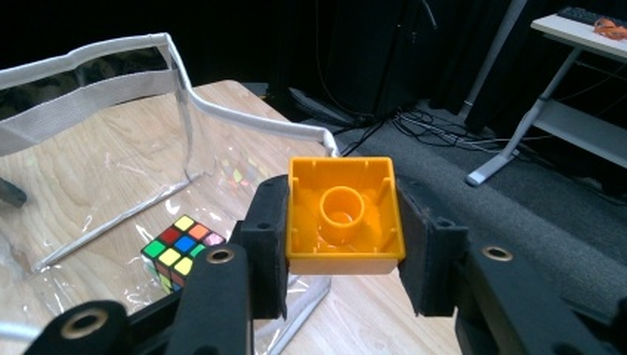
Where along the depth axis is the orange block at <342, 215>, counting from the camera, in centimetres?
Approximately 9.8 cm.
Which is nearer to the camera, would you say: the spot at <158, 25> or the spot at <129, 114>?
The spot at <129, 114> is nearer.
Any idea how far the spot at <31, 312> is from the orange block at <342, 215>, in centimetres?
~35.4 cm
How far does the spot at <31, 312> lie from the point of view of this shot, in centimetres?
Depth: 29.7 cm.
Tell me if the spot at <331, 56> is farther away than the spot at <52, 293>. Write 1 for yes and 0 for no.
1
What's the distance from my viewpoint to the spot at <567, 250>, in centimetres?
It's 136.0 cm away.
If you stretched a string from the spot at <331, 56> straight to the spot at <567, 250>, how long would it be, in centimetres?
Approximately 138.4 cm.
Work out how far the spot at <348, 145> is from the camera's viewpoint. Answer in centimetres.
It's about 168.8 cm away.
